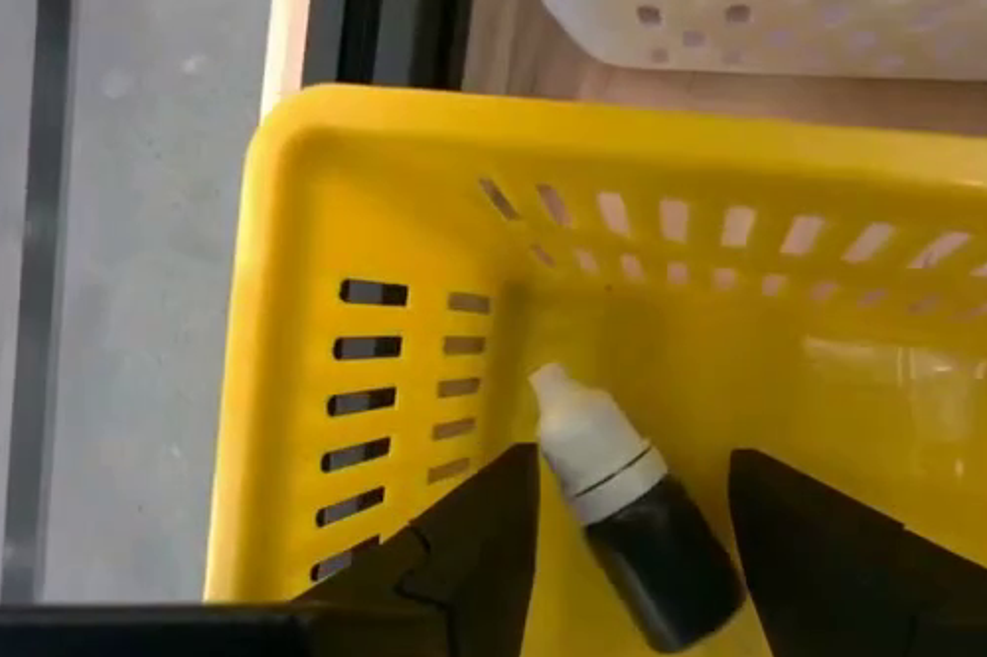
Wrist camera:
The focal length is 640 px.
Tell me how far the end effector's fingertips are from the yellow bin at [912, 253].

0.056 meters

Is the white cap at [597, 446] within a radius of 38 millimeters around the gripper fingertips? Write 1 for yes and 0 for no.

1

